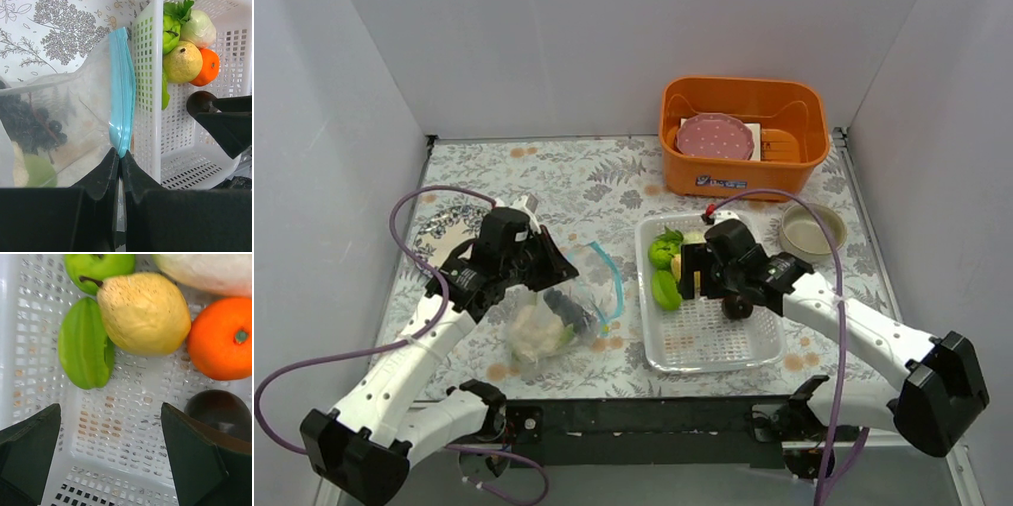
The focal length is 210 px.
Question: the camera and point (46, 302) less than 9 centimeters apart?
Answer: no

Question: Tell me which of point (221, 460) and the tray seen at (28, 322) sits nearer to the lens.
Answer: point (221, 460)

Question: closer to camera: point (185, 279) or point (137, 262)?
Answer: point (185, 279)

